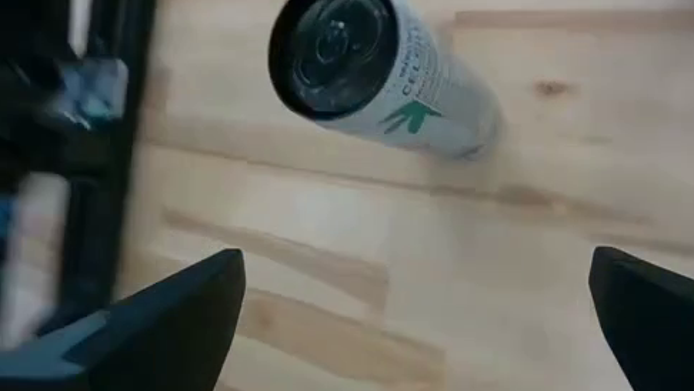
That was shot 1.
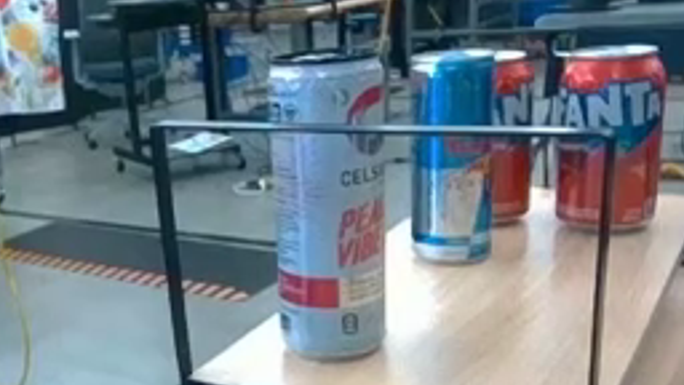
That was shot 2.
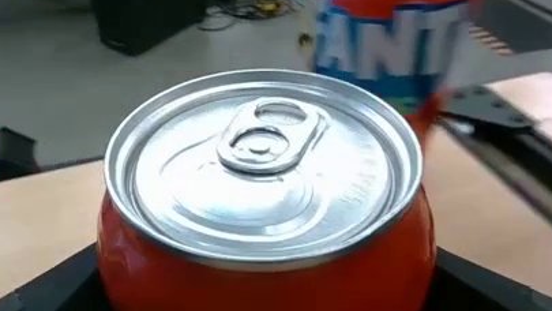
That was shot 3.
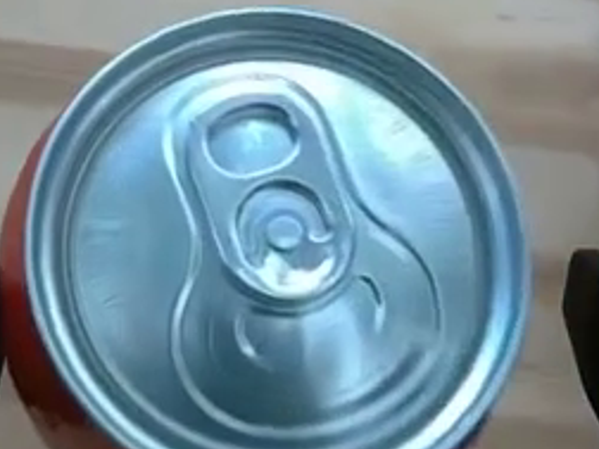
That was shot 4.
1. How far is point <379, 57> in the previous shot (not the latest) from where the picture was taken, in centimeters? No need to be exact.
19 centimetres.
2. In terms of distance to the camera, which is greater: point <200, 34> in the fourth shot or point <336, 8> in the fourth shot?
Point <336, 8> in the fourth shot.
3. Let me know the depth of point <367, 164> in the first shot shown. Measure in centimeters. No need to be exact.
Estimated at 33 centimetres.
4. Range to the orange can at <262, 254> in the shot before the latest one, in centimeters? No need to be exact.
The orange can at <262, 254> in the shot before the latest one sits about 6 centimetres away.
